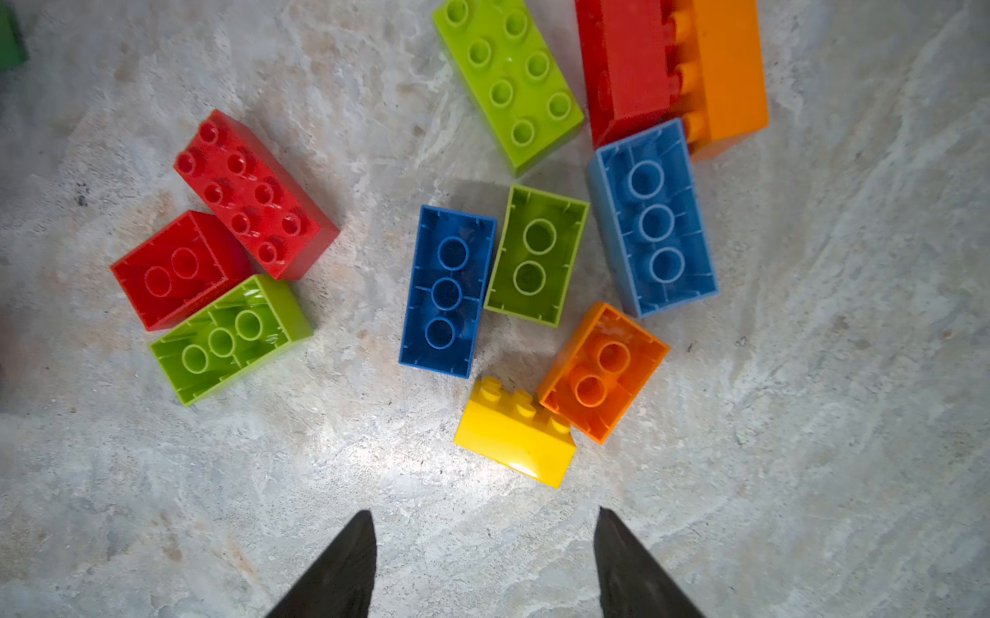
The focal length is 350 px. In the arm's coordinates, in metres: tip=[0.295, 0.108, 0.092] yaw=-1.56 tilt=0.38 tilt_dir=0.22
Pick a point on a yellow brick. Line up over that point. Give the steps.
Yellow brick: at (510, 430)
Spot straight below the gripper: (492, 445)
Error right in the picture ≈ 0.007 m
Error up in the picture ≈ 0.006 m
Picture right, in the arm's axes = (cos(yaw), sin(yaw)) = (cos(-1.56), sin(-1.56)) = (0.011, -1.000)
Picture up, in the arm's axes = (-sin(yaw), cos(yaw)) = (1.000, 0.011)
Move = error right · picture right + error up · picture up = 0.007 · (0.011, -1.000) + 0.006 · (1.000, 0.011) = (0.006, -0.007) m
New position = tip + move = (0.295, 0.108) + (0.006, -0.007) = (0.301, 0.101) m
Distance to move = √(0.006² + (-0.007)²) = 0.009 m
Lined up already (within 0.02 m)? 0.009 < 0.02, so yes
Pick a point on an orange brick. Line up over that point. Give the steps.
Orange brick: at (610, 357)
Spot straight below the gripper: (492, 445)
Error right in the picture ≈ 0.049 m
Error up in the picture ≈ 0.033 m
Picture right, in the arm's axes = (cos(yaw), sin(yaw)) = (cos(-1.56), sin(-1.56)) = (0.011, -1.000)
Picture up, in the arm's axes = (-sin(yaw), cos(yaw)) = (1.000, 0.011)
Move = error right · picture right + error up · picture up = 0.049 · (0.011, -1.000) + 0.033 · (1.000, 0.011) = (0.034, -0.049) m
New position = tip + move = (0.295, 0.108) + (0.034, -0.049) = (0.329, 0.059) m
Distance to move = √(0.034² + (-0.049)²) = 0.060 m
Lined up already (within 0.02 m)? 0.060 ≥ 0.02, so no
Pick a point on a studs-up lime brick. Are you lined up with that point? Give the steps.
Studs-up lime brick: at (490, 33)
Spot straight below the gripper: (492, 445)
Error right in the picture ≈ -0.002 m
Error up in the picture ≈ 0.151 m
Picture right, in the arm's axes = (cos(yaw), sin(yaw)) = (cos(-1.56), sin(-1.56)) = (0.011, -1.000)
Picture up, in the arm's axes = (-sin(yaw), cos(yaw)) = (1.000, 0.011)
Move = error right · picture right + error up · picture up = -0.002 · (0.011, -1.000) + 0.151 · (1.000, 0.011) = (0.151, 0.004) m
New position = tip + move = (0.295, 0.108) + (0.151, 0.004) = (0.446, 0.112) m
Distance to move = √(0.151² + 0.004²) = 0.151 m
Lined up (within 0.02 m)? 0.151 ≥ 0.02, so no
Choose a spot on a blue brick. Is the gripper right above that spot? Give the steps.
Blue brick: at (641, 176)
Spot straight below the gripper: (492, 445)
Error right in the picture ≈ 0.057 m
Error up in the picture ≈ 0.102 m
Picture right, in the arm's axes = (cos(yaw), sin(yaw)) = (cos(-1.56), sin(-1.56)) = (0.011, -1.000)
Picture up, in the arm's axes = (-sin(yaw), cos(yaw)) = (1.000, 0.011)
Move = error right · picture right + error up · picture up = 0.057 · (0.011, -1.000) + 0.102 · (1.000, 0.011) = (0.103, -0.056) m
New position = tip + move = (0.295, 0.108) + (0.103, -0.056) = (0.398, 0.052) m
Distance to move = √(0.103² + (-0.056)²) = 0.117 m
Lined up (within 0.02 m)? 0.117 ≥ 0.02, so no
